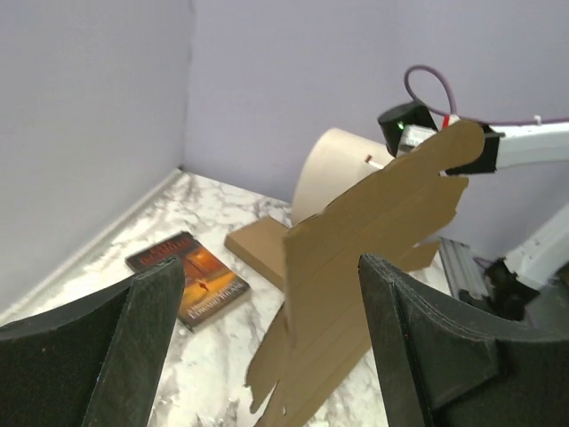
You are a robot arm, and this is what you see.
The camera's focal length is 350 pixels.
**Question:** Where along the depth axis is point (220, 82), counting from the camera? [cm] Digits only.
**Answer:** 86.0

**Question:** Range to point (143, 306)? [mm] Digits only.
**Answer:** 106

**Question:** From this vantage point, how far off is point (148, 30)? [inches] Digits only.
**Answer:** 25.5

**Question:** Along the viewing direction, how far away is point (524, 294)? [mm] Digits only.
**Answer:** 609

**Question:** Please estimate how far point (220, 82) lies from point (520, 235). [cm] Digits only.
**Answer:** 87.0

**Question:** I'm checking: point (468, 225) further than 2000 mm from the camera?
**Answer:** no

